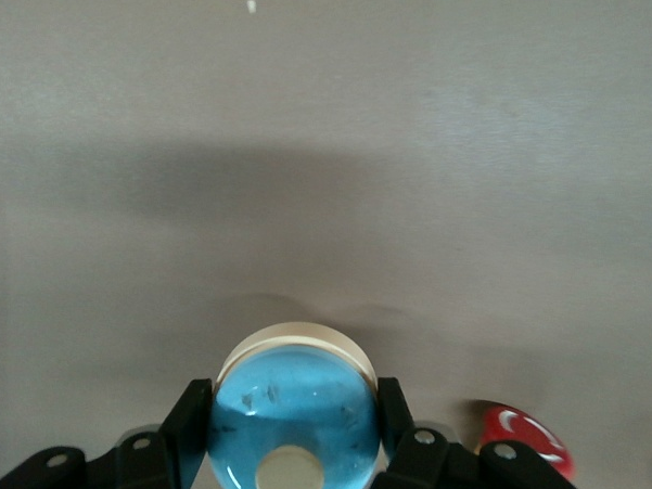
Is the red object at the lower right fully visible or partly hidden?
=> Partly hidden
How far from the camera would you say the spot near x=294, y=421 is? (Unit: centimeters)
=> Approximately 12.4 centimetres.
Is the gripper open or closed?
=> Open, with its fingers apart
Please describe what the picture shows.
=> A rounded, glossy blue object with a cream rim is positioned between two black gripper fingers above a plain greyish surface, with a shiny red object partly visible at the lower right.
